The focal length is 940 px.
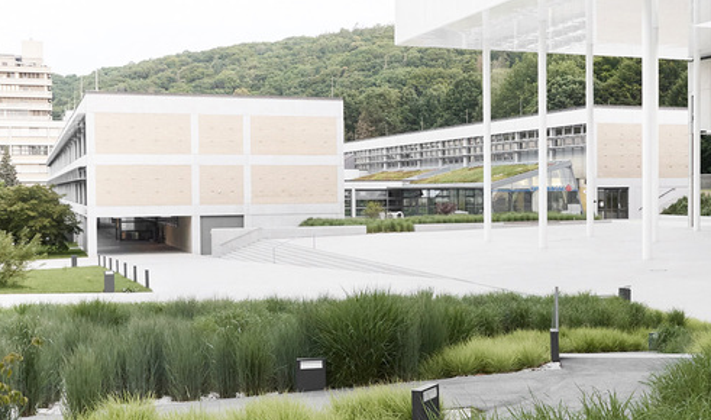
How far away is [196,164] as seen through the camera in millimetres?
47538

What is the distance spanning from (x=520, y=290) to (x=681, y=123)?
4256cm

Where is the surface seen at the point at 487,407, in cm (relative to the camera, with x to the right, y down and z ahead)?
(117, 176, 824)

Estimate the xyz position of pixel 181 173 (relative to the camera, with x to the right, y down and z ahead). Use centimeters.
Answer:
(-837, -175, 4740)

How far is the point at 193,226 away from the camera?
47611 millimetres

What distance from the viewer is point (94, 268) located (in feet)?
133

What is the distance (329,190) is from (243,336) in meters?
39.7

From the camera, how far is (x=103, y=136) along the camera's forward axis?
4605cm

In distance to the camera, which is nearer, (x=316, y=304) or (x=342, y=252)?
(x=316, y=304)

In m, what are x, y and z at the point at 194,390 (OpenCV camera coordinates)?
(-1.68, 1.91, 10.12)

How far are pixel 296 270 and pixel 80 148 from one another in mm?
29730

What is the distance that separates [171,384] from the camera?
33.3 feet

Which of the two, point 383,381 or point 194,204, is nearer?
point 383,381

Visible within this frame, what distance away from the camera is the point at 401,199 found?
2736 inches

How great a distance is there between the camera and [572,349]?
12.3 meters

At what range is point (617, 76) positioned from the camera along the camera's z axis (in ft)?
254

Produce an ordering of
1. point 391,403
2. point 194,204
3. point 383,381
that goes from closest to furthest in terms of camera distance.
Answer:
point 391,403
point 383,381
point 194,204

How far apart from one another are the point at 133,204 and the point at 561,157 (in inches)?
1032

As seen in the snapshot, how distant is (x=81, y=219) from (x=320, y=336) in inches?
2030

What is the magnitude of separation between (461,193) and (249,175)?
18739mm

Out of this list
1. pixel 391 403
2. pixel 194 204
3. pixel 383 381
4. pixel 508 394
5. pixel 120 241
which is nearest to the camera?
pixel 391 403

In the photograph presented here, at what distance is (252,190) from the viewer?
48.5 meters
